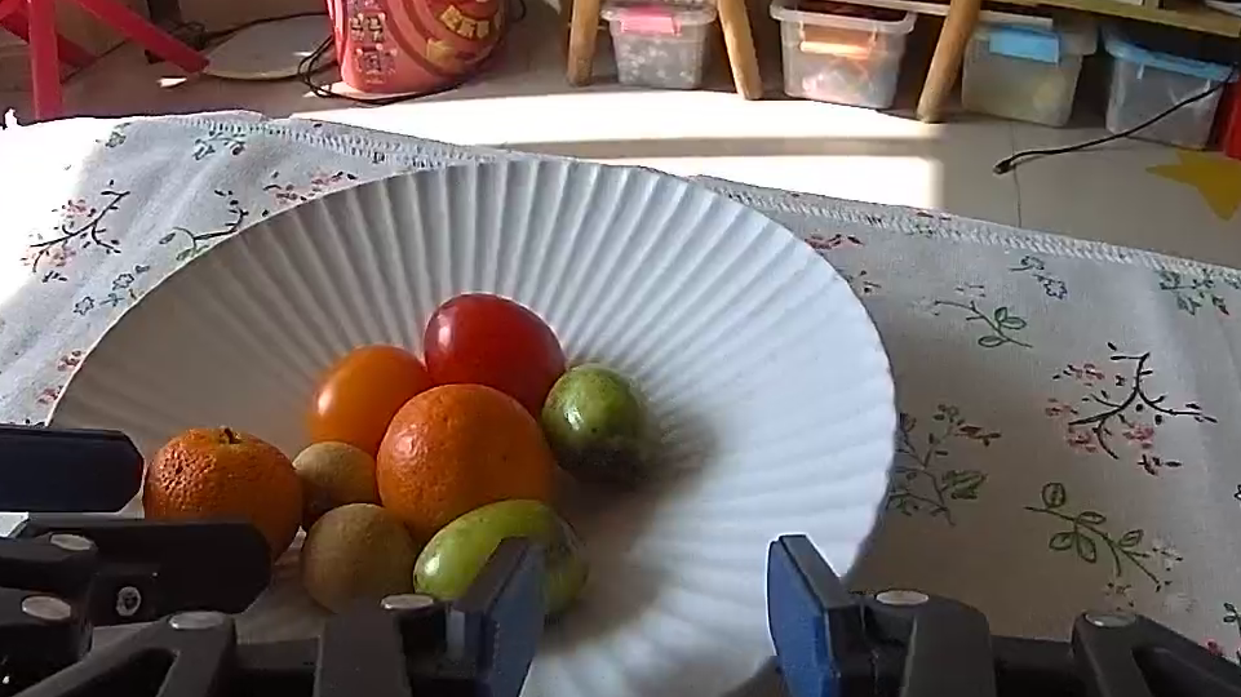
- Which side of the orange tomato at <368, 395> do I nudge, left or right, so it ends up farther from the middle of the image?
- Right.
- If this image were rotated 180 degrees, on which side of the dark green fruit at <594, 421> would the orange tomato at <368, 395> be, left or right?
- Right.
